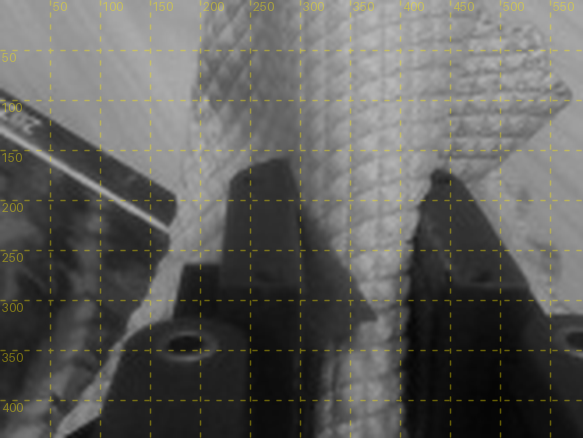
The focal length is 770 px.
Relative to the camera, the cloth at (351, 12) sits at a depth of 3.5 inches.
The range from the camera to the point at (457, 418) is 3.1 inches.
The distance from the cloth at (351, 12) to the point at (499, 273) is 1.4 inches.
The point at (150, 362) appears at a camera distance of 2.6 inches.
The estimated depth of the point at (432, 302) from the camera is 3.0 inches.
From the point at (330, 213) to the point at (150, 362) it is 1.2 inches.
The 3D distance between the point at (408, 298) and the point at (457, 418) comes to 0.6 inches.
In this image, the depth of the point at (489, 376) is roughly 3.0 inches.
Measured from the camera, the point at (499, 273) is 3.0 inches away.
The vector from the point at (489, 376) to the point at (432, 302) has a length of 0.3 inches.
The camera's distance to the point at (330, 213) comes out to 3.5 inches.
